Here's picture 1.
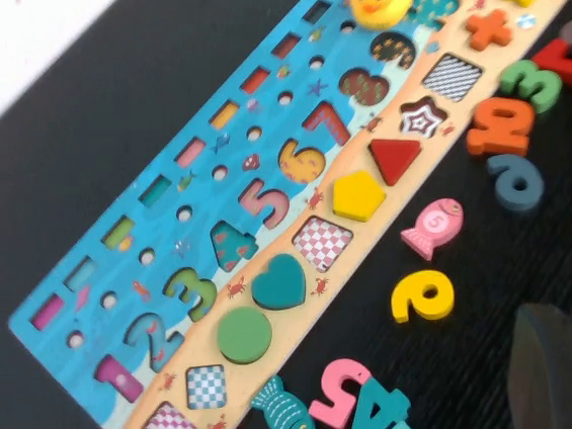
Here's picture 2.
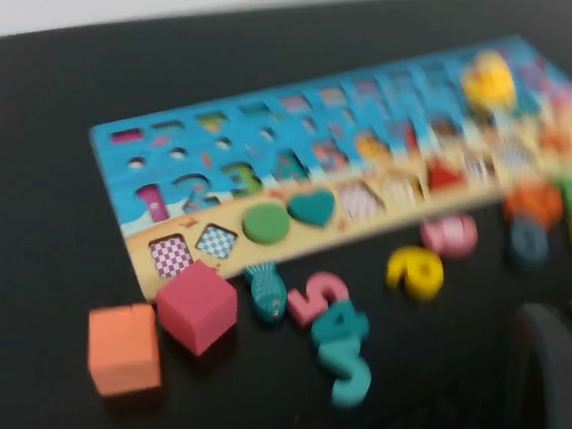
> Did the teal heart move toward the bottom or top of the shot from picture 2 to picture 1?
bottom
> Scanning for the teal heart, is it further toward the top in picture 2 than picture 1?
yes
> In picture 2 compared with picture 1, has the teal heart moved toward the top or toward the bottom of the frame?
toward the top
